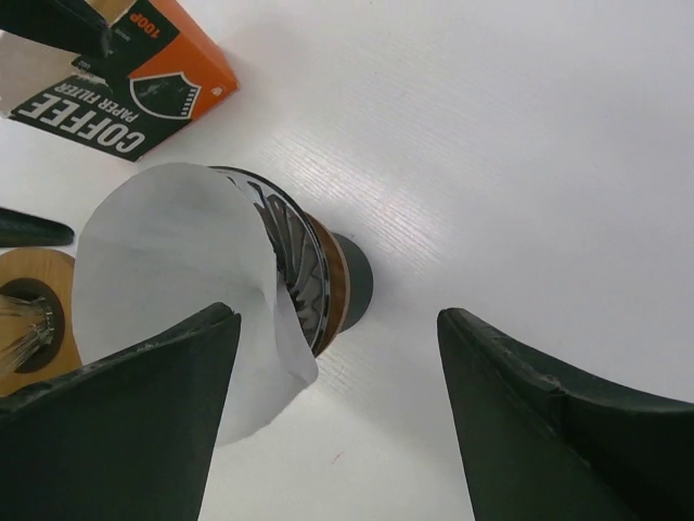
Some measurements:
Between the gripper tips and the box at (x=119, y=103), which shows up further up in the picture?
the box at (x=119, y=103)
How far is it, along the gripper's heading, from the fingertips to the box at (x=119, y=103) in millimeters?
234
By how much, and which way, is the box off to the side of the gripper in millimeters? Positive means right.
-181
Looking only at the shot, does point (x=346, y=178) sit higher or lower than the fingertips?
higher
